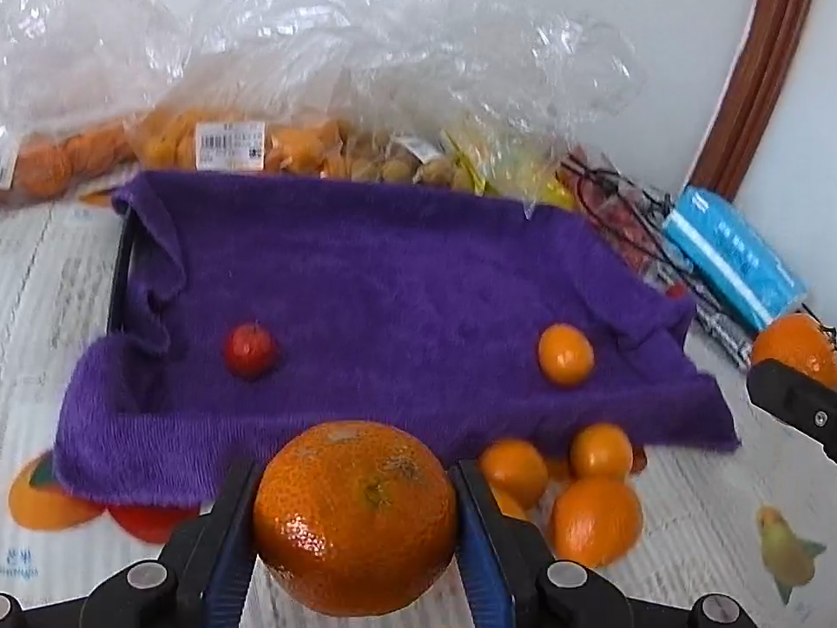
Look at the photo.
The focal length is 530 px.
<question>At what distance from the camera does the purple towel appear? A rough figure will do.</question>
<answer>319 millimetres</answer>
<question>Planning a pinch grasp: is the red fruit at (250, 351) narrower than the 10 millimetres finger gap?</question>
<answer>No</answer>
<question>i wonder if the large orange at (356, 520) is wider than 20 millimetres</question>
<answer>Yes</answer>
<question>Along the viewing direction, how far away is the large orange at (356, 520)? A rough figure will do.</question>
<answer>90 millimetres</answer>
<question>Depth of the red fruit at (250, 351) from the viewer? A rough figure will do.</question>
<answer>241 millimetres</answer>
